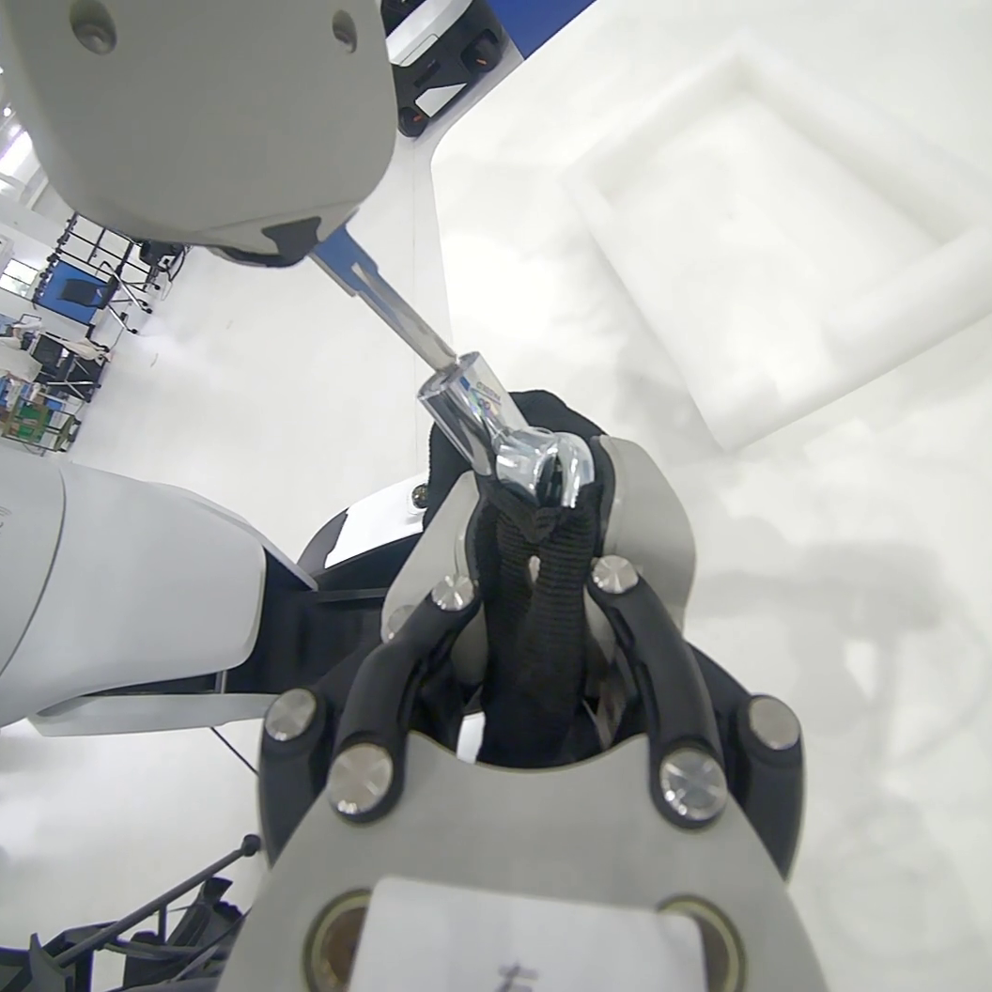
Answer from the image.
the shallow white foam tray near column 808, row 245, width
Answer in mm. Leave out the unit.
167

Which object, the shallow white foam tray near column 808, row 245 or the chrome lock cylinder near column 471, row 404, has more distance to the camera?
shallow white foam tray

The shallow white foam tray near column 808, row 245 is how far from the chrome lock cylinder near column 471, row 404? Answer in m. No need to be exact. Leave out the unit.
0.27

